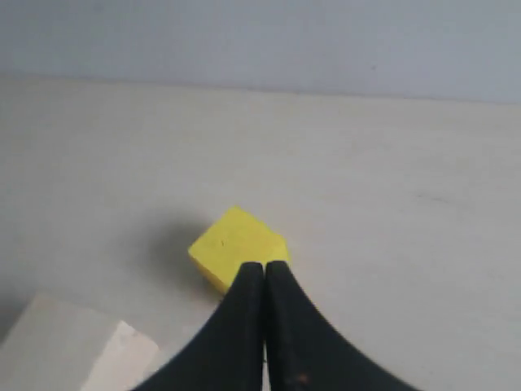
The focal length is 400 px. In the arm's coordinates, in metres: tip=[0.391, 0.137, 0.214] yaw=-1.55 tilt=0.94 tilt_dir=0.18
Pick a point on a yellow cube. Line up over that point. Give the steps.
Yellow cube: pixel (231, 243)
Spot straight below the gripper: (318, 382)
Offset right in the picture ≈ -0.061 m
Offset up in the picture ≈ 0.099 m
Picture right, in the arm's axes = (cos(yaw), sin(yaw)) = (cos(-1.55), sin(-1.55)) = (0.021, -1.000)
Picture up, in the arm's axes = (-sin(yaw), cos(yaw)) = (1.000, 0.021)
Move = offset right · picture right + offset up · picture up = -0.061 · (0.021, -1.000) + 0.099 · (1.000, 0.021) = (0.098, 0.063) m
Target = tip + move = (0.391, 0.137) + (0.098, 0.063) = (0.489, 0.200) m
Distance to move = √(0.098² + 0.063²) = 0.117 m
Lined up before the move (within 0.02 m)? 0.117 ≥ 0.02, so no
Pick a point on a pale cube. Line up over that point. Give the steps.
Pale cube: pixel (73, 350)
Spot straight below the gripper: (318, 382)
Offset right in the picture ≈ -0.158 m
Offset up in the picture ≈ 0.012 m
Picture right, in the arm's axes = (cos(yaw), sin(yaw)) = (cos(-1.55), sin(-1.55)) = (0.021, -1.000)
Picture up, in the arm's axes = (-sin(yaw), cos(yaw)) = (1.000, 0.021)
Move = offset right · picture right + offset up · picture up = -0.158 · (0.021, -1.000) + 0.012 · (1.000, 0.021) = (0.009, 0.158) m
Target = tip + move = (0.391, 0.137) + (0.009, 0.158) = (0.400, 0.295) m
Distance to move = √(0.009² + 0.158²) = 0.158 m
Lined up before the move (within 0.02 m)? 0.158 ≥ 0.02, so no
